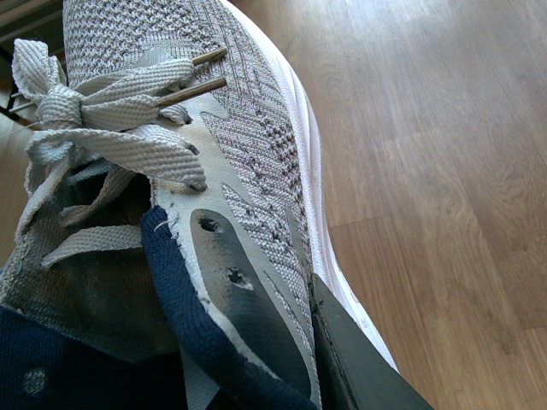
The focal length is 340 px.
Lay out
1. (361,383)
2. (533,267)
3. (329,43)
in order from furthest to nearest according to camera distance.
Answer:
(329,43) > (533,267) > (361,383)

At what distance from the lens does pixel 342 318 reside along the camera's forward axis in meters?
0.076

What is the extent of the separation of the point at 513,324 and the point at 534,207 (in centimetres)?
16.7

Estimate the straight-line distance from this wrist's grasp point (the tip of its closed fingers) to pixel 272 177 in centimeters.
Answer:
3.3

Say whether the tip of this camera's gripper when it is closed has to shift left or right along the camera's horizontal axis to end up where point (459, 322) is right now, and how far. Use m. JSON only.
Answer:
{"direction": "right", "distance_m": 0.252}

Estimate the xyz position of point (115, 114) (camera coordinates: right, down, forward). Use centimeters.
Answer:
(-4.3, -2.6, 9.1)

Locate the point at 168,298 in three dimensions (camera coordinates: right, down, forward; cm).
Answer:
(-2.0, 1.7, 6.4)

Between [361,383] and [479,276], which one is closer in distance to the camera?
[361,383]

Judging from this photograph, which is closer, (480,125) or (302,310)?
(302,310)

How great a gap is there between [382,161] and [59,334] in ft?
1.854

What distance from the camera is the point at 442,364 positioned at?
0.461m

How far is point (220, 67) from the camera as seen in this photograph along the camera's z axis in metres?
0.120

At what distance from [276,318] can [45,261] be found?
2.85 inches

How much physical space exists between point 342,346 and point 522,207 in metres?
0.544

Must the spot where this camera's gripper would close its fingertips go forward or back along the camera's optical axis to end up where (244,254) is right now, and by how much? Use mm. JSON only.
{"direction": "back", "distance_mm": 28}

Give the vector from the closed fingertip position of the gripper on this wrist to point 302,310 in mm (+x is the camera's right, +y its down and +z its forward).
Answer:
(-2, 0, -25)

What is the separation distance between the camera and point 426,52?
2.107 feet

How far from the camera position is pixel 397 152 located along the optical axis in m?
0.585

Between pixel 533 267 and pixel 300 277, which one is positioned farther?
pixel 533 267

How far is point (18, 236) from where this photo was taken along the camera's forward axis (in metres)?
0.097

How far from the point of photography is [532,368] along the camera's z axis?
431 millimetres

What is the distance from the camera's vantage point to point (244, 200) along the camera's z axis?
85 mm

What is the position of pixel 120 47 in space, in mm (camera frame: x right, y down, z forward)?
(-58, -61, 127)

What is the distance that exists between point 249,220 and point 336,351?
0.112 ft

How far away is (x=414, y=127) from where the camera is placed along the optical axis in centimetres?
59.2

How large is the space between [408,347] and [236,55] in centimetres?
48.0

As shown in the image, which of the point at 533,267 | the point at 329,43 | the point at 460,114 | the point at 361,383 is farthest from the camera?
the point at 329,43
